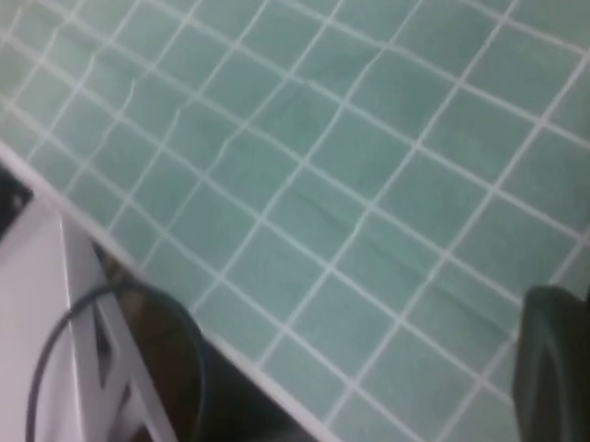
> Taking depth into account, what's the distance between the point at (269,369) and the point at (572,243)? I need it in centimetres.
16.6
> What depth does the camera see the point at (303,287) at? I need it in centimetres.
41.9
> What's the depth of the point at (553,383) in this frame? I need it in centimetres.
10.3
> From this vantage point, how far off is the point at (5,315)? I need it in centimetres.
50.1
